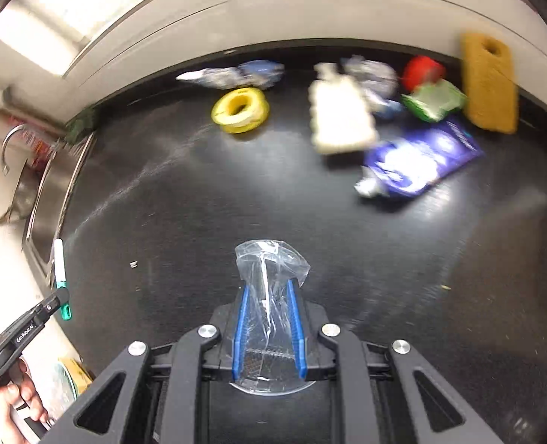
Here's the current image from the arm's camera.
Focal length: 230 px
[request] What depth does the camera see the yellow spool located at column 240, row 110 at? A rough figure will do.
[reply] 260 millimeters
[request] Tell me the distance between the camera and the point at column 364, row 187. A rough figure will do.
[reply] 179 millimeters
[request] So how far away from us is the point at column 183, row 132 in this picture? A rough figure will do.
[reply] 284 millimeters
[request] camera to the point at column 465, row 252 longer than camera to the point at column 222, row 101?
[reply] No
[request] what is distance of the point at column 172, row 356 to the camera
A rough figure will do.
[reply] 67 millimeters
